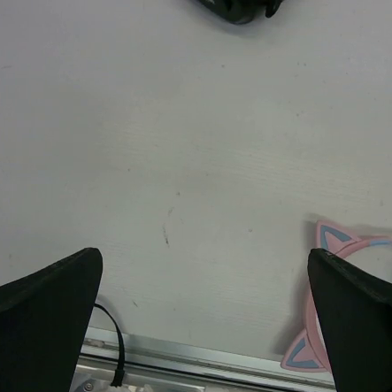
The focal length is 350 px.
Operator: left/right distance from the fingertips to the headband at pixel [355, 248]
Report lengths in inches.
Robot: right: 6in
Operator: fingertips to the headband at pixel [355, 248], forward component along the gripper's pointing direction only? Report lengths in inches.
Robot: ~5in
